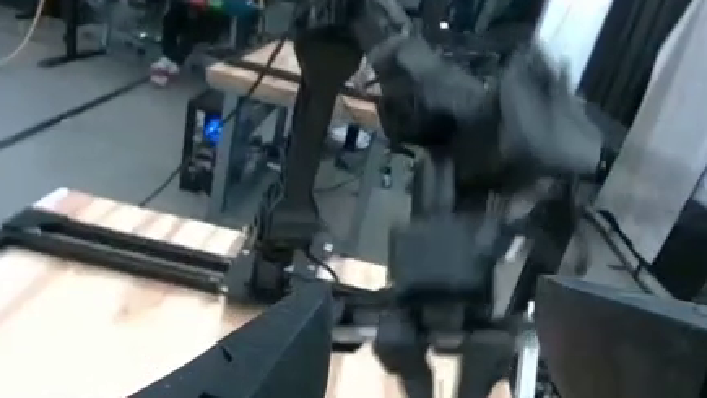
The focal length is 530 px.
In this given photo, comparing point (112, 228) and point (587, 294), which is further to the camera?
point (112, 228)

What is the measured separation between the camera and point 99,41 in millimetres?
4173

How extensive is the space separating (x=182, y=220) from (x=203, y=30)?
3.23 meters

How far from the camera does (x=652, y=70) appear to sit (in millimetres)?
3149

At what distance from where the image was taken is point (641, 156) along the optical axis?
3118 mm

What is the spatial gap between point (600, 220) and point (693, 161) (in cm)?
81.6

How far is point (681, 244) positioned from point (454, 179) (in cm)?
286.8

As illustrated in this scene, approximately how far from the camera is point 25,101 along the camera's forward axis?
3.46 metres

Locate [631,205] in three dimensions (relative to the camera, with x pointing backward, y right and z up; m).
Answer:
(-3.153, 1.722, -0.039)

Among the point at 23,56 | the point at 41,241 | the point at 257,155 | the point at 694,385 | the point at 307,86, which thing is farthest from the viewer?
the point at 23,56

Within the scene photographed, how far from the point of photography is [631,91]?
124.77 inches

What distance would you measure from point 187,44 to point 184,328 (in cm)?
355.9

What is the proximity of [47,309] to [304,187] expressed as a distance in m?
0.38

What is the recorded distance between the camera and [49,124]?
3278 mm

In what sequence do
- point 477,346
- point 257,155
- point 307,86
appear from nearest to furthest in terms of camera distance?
point 477,346 < point 307,86 < point 257,155

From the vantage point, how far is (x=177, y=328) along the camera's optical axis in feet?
2.43

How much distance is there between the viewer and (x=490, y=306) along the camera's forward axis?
1.015 ft

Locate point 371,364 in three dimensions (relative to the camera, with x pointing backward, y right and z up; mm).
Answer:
(-733, 26, -233)

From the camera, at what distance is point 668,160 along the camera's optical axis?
287.7 centimetres

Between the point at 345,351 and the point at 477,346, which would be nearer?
the point at 477,346

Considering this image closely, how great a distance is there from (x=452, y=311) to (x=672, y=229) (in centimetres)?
297.2

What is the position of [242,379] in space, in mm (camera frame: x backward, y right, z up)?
(-67, -14, -23)

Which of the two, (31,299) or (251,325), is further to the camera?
(31,299)
